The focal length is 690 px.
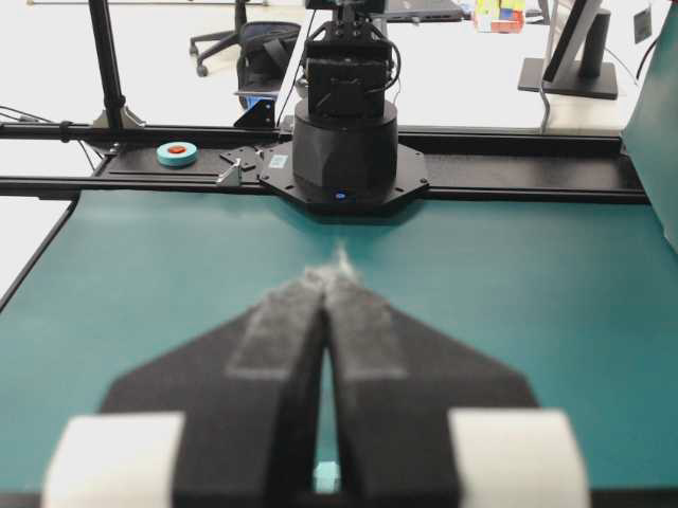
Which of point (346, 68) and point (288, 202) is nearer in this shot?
point (346, 68)

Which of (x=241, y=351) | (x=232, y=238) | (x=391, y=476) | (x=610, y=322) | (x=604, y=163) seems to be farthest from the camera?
(x=604, y=163)

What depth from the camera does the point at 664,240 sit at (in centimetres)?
70.0

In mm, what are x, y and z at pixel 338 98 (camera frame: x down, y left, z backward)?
(-159, -4, -658)

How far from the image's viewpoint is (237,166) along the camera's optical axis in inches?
32.05

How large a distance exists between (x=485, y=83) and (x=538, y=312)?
0.618m

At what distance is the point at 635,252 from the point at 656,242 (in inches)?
1.32

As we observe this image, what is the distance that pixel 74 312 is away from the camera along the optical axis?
609mm

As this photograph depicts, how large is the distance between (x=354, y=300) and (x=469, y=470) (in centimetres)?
5.7

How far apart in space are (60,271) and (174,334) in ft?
0.566

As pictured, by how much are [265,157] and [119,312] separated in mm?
298

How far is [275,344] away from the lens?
0.348 ft

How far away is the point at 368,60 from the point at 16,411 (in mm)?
421

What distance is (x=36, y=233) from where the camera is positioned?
2.484 feet

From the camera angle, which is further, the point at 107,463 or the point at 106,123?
the point at 106,123

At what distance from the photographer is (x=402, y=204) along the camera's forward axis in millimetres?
747

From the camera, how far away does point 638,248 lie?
2.267ft

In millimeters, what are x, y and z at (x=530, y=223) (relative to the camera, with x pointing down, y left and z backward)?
(-44, -210, -740)

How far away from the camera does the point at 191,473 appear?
0.253 ft

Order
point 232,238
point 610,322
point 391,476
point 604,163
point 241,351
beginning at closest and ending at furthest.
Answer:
point 391,476 → point 241,351 → point 610,322 → point 232,238 → point 604,163

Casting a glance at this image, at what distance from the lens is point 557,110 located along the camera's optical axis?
1.015 meters

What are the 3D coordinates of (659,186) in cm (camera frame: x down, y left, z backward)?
(-7.9, -33.1, -70.2)

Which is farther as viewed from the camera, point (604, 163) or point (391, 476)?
point (604, 163)
